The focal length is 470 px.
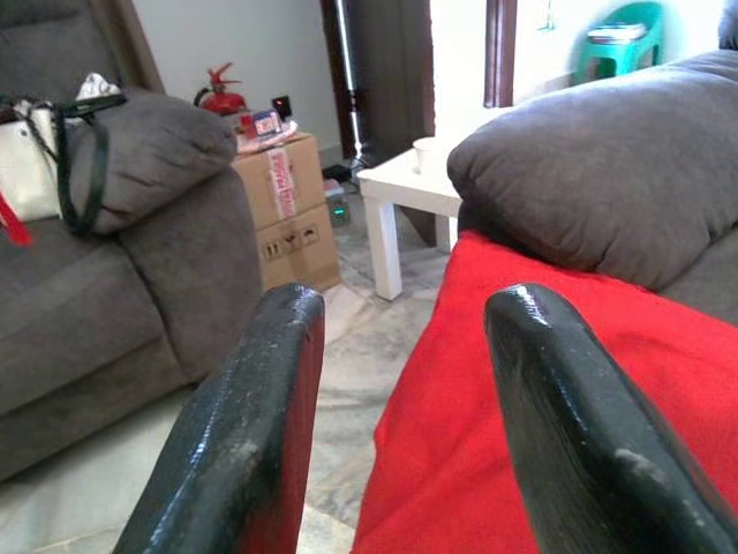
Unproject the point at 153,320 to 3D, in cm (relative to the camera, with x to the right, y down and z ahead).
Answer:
(-38.7, 7.5, 82.2)

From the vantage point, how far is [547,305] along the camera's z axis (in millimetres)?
85

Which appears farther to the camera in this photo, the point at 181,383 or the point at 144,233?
the point at 181,383

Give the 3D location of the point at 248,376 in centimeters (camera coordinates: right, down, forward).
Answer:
(-1.7, 1.4, 6.4)

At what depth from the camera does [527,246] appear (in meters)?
0.502

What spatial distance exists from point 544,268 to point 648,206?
11.2 cm

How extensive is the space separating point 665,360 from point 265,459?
39.5 centimetres

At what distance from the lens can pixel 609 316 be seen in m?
0.401

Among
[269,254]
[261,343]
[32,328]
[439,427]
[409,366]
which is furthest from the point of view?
[269,254]

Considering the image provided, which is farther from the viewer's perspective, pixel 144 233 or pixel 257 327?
pixel 144 233

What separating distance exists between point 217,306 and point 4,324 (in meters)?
0.321

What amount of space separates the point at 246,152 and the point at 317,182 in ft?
0.629

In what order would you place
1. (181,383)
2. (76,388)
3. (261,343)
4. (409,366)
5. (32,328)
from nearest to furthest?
(261,343) → (409,366) → (32,328) → (76,388) → (181,383)

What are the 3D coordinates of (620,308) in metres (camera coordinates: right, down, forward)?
(0.215, 0.027, 0.405)

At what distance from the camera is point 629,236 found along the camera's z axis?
0.439 metres

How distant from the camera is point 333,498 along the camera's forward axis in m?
0.773

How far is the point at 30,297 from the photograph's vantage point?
2.249 feet

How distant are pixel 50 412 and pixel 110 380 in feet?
0.330

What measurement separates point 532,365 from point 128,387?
926 mm

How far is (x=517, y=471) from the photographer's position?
86 mm

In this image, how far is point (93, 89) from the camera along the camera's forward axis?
0.996 metres

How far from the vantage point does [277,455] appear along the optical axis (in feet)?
0.186

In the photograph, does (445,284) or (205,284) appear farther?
(205,284)
